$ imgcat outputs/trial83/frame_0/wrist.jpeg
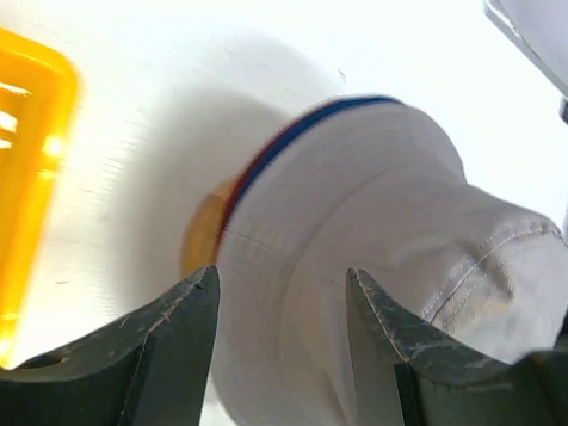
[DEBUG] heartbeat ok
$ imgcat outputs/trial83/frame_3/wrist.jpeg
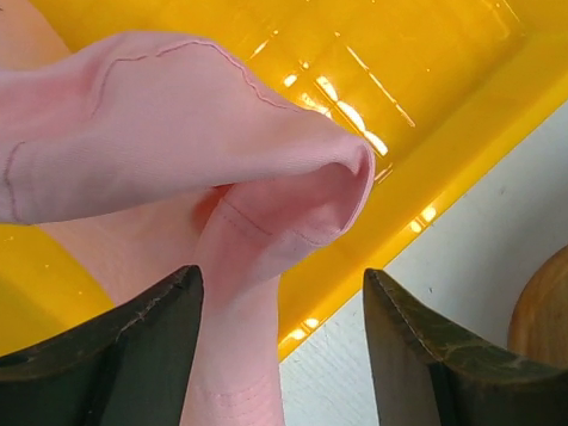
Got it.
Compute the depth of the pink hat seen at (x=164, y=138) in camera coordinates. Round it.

14 cm

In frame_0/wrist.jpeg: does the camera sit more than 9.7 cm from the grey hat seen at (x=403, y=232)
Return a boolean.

true

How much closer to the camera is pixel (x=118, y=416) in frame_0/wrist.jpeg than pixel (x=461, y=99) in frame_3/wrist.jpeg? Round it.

22 cm

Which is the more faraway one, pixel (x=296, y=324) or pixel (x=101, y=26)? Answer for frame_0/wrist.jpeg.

pixel (x=101, y=26)

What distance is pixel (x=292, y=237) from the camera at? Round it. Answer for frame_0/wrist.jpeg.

26 cm

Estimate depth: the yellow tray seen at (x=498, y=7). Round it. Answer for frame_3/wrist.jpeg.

28 cm

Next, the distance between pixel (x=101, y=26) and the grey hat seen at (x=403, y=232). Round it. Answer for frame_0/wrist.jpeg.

25 cm

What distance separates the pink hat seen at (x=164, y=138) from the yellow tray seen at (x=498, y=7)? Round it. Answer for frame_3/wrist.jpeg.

23 cm

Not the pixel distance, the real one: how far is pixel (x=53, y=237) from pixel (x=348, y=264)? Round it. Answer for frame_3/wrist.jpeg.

18 cm

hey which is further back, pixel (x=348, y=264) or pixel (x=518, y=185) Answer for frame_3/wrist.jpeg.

pixel (x=518, y=185)

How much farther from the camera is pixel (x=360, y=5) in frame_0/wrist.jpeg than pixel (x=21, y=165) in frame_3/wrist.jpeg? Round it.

34 cm

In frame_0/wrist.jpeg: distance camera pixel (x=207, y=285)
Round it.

13 cm

